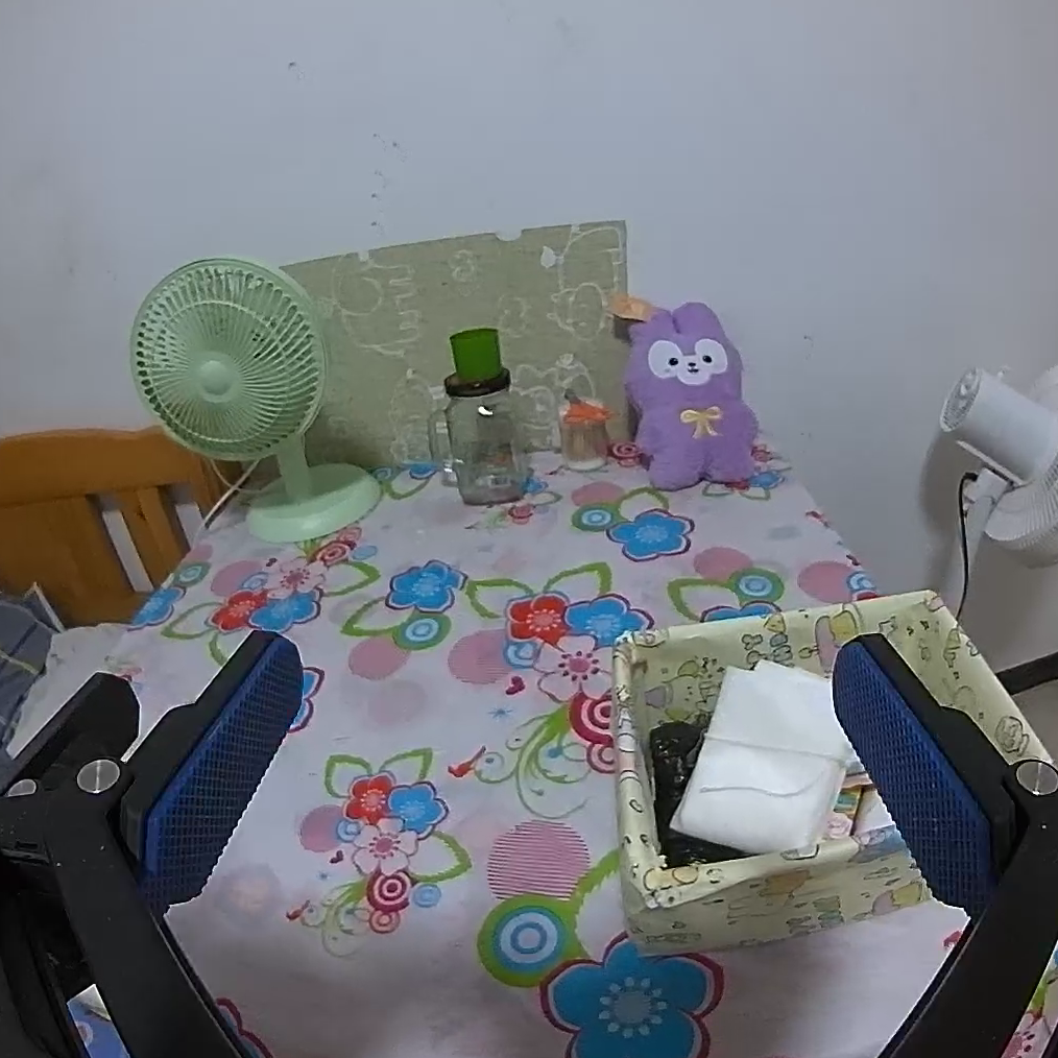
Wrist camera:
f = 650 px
The purple plush rabbit has a width of 133mm.
In the comparison between the table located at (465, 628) and the open pale yellow printed box, the closer to the camera is the open pale yellow printed box.
Of the two, the orange lid and the folded white cloth, the one nearest the camera is the folded white cloth.
Relative to the camera, the green cap sits at a depth of 659mm.
Between the purple plush rabbit and the wooden headboard, the one lying at greater depth is the wooden headboard.
Of the green desk fan located at (225, 377) and the green patterned board, the one nearer the lens is the green desk fan.
A string stretched from the white floor fan located at (1051, 459) to the green cap located at (476, 353) would measure 713mm.
